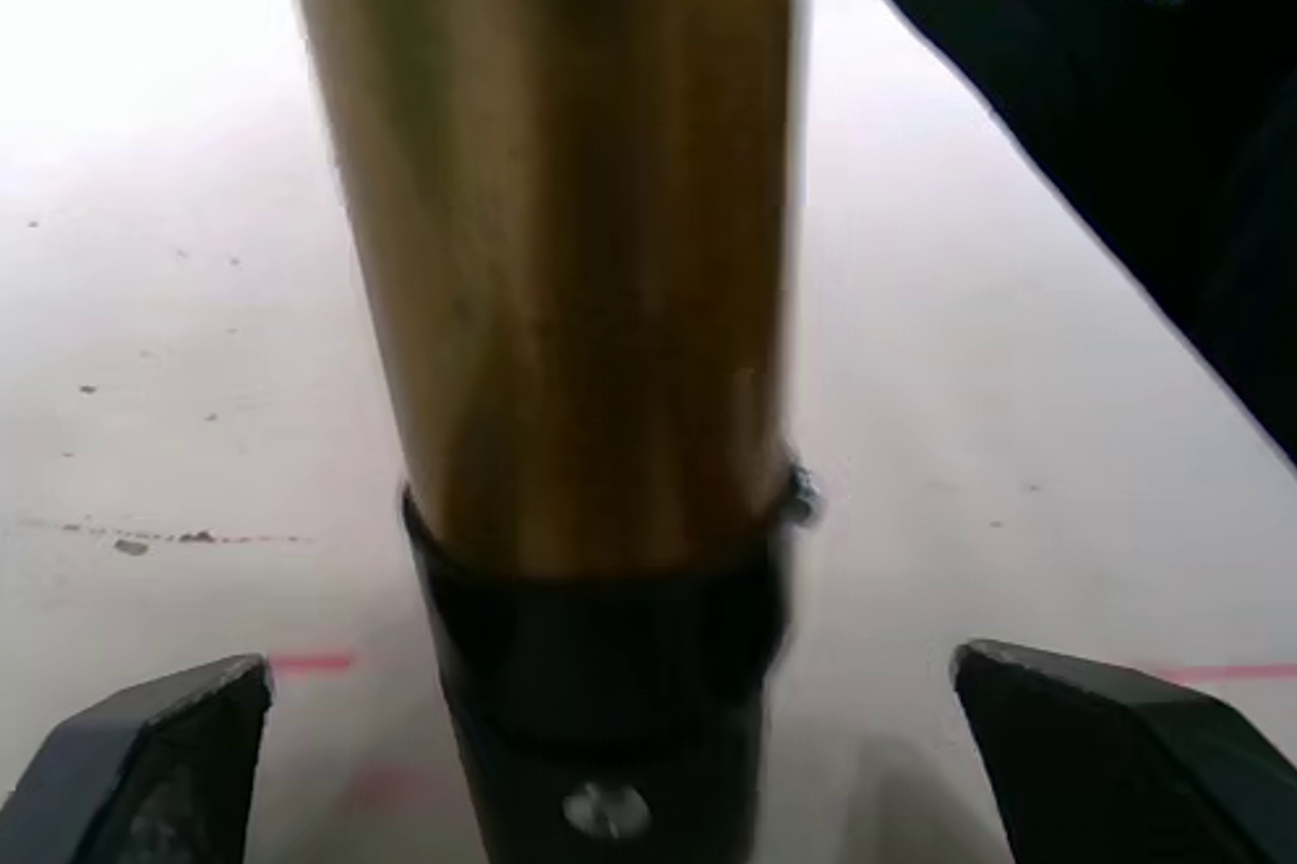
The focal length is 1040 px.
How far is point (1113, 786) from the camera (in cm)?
7.4
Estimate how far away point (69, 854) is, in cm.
6.1
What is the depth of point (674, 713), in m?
0.08
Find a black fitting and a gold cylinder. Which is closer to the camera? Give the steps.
Black fitting: pixel (606, 711), depth ~ 7.5 cm
Gold cylinder: pixel (559, 126), depth ~ 5.3 cm
Depths: 5.3 < 7.5
Closer: gold cylinder
